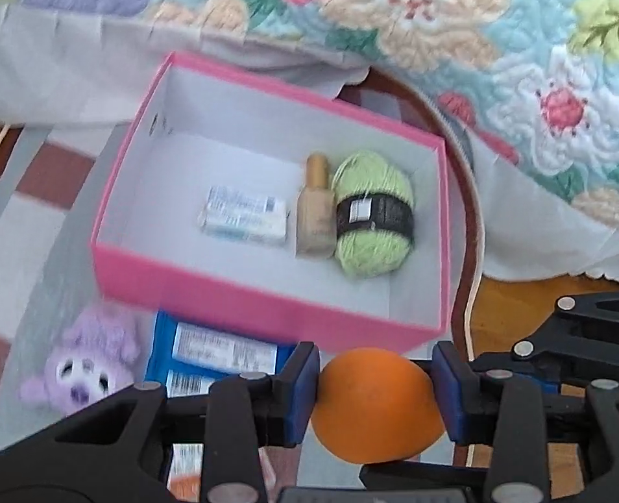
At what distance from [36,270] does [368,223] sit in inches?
12.23

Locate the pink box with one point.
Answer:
(264,307)

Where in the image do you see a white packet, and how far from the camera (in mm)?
(244, 217), 458 mm

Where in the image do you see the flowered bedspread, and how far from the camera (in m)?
[562,5], 0.302 m

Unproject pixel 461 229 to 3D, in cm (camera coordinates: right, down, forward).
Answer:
(16.7, -2.5, 51.9)

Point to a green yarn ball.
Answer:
(374, 214)

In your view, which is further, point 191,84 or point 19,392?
point 191,84

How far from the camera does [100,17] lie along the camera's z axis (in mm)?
393

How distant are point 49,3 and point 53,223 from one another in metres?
0.205

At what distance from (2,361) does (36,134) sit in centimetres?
23.9

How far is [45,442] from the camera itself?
0.225ft

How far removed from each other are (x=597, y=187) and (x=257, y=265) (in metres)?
0.341

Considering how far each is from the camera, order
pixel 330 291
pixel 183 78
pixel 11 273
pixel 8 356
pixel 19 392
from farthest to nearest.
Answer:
pixel 330 291, pixel 183 78, pixel 11 273, pixel 8 356, pixel 19 392

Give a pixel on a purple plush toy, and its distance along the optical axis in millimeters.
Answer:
(85, 365), 338 millimeters

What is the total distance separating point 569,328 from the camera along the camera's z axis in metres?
0.168

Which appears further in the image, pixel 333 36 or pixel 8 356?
pixel 333 36

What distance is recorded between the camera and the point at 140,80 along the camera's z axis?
46.6 centimetres

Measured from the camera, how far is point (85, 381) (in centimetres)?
33.3

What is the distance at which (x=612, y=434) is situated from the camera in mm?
68

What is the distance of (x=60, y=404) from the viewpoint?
0.324m

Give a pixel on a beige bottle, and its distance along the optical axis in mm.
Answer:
(317,206), 479 mm

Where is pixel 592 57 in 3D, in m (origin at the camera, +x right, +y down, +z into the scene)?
(0.223, -0.158, 0.320)

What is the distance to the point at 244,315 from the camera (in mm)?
384
